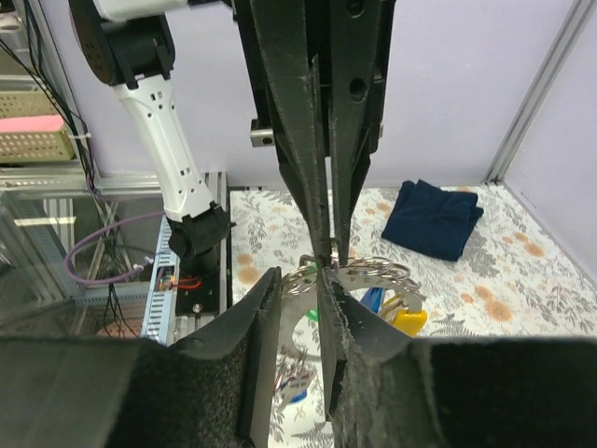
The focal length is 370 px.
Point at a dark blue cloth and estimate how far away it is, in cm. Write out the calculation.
Position in the image: (432, 221)
Endpoints: (395, 203), (470, 232)
Span in pixels = sqrt((470 - 395)^2 + (232 - 203)^2) = 80 px
Real span: about 16.9 cm
Distance = focal length * real span / span in pixels = 370 * 16.9 / 80 = 78.2 cm
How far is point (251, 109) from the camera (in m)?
0.792
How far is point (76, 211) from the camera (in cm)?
78.1
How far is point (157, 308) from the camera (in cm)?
59.5
